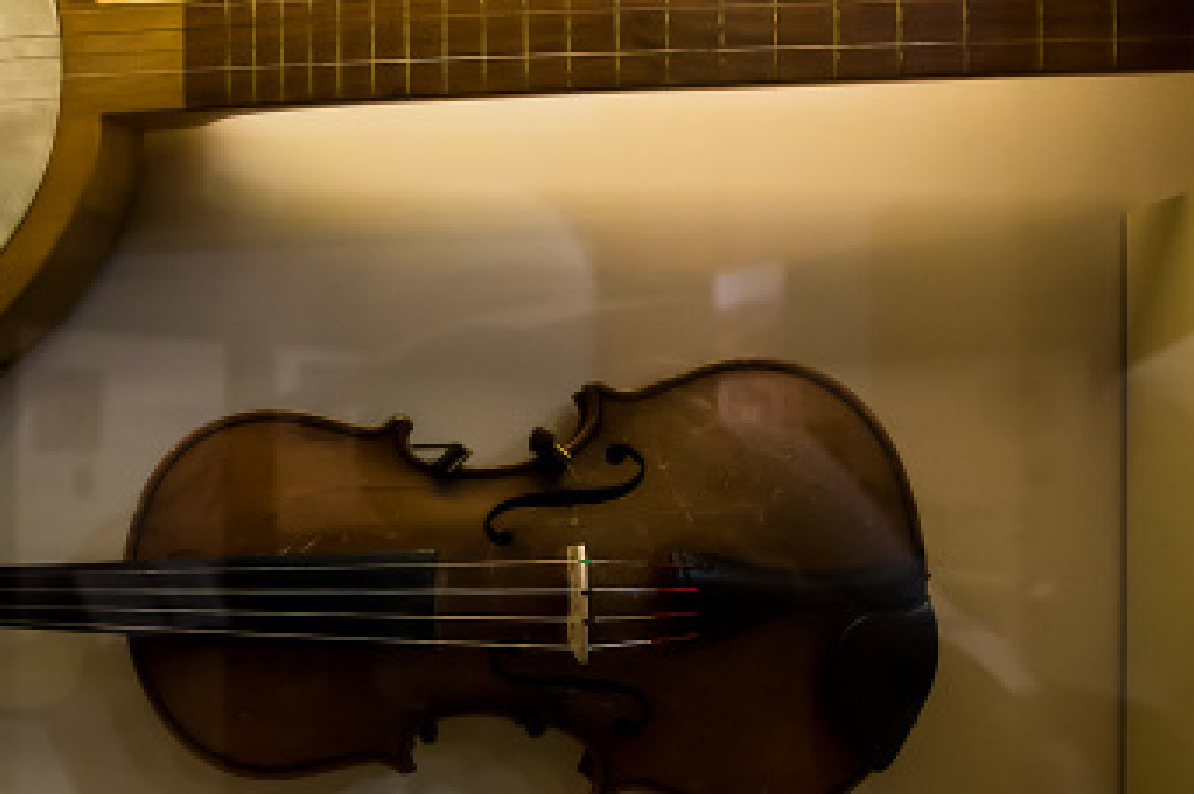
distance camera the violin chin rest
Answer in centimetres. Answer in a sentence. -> The depth is 60.2 cm.
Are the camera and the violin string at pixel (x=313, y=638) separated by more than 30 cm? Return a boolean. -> True
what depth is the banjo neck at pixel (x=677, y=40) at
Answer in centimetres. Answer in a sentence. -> I'd say 61.0 cm.
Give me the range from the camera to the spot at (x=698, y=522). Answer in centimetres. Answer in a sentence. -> I'd estimate 60.6 cm.
